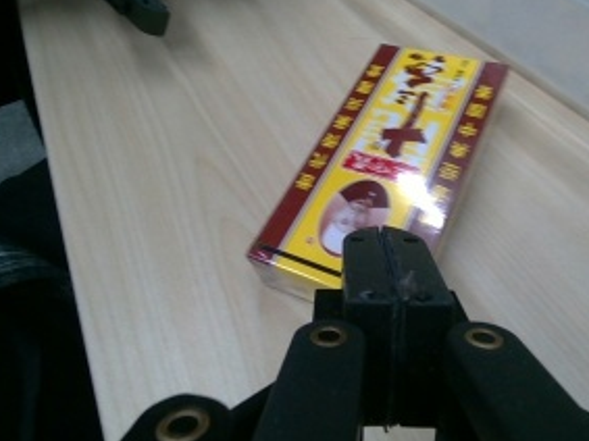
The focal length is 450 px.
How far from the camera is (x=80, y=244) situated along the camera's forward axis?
20.5cm

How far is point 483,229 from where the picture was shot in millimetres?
165

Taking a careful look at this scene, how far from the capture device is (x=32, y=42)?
0.314m

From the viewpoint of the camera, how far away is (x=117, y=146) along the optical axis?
9.31 inches

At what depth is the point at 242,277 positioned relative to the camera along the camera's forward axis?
0.581ft

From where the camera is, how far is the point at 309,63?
0.241 m

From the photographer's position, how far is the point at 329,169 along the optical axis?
0.166 metres

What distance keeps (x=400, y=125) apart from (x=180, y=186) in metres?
0.103

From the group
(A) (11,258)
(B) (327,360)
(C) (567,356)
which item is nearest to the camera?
(B) (327,360)

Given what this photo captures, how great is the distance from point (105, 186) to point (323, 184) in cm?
11.6

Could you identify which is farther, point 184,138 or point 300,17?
point 300,17

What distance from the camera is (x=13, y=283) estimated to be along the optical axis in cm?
25.2

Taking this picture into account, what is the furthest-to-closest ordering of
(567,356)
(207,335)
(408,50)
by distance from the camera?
(408,50) → (207,335) → (567,356)

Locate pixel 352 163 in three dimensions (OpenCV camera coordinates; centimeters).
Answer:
(2.2, -2.1, 16.5)

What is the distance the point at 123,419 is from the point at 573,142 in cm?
20.1

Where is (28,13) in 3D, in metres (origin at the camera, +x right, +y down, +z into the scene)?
(-0.188, -0.147, 0.340)

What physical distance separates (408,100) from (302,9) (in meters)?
0.129

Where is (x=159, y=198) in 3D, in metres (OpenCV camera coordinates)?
(-0.060, -0.010, 0.210)

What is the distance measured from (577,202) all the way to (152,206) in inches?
6.93

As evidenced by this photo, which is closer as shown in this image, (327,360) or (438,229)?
(327,360)

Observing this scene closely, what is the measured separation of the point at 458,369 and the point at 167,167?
0.184 metres

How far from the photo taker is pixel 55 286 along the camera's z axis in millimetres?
256

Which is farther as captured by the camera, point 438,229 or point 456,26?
point 456,26
